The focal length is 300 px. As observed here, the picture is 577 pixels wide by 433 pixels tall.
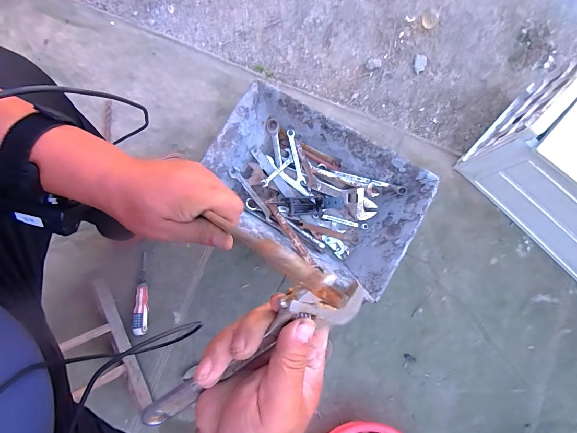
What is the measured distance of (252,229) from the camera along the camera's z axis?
2.173 ft

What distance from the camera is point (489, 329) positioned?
71.9 centimetres

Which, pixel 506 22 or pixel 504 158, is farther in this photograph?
pixel 506 22

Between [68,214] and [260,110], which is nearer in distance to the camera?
[68,214]

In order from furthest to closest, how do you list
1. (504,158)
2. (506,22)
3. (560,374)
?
1. (506,22)
2. (560,374)
3. (504,158)

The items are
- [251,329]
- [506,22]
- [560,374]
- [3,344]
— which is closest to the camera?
[251,329]

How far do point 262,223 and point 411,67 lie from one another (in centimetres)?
58.3

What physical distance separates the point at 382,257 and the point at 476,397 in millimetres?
418

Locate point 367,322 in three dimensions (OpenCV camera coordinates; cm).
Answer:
(19.2, 25.6, 72.2)

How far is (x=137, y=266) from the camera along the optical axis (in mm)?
739

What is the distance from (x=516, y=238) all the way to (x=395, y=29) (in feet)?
2.079

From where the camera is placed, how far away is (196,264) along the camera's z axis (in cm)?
73.9

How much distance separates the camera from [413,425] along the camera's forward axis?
0.682 metres

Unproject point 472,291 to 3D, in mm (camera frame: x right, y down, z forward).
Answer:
(451, 185, 732)

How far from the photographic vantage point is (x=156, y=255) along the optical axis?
749mm

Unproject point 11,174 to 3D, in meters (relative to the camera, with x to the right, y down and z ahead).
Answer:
(-0.230, -0.035, 0.251)

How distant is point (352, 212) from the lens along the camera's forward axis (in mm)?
744

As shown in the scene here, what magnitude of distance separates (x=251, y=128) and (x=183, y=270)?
0.386 metres

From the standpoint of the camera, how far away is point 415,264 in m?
0.741

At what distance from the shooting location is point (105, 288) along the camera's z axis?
28.14 inches

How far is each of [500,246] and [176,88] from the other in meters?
0.927

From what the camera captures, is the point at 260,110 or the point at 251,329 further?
the point at 260,110

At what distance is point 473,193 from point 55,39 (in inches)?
47.01
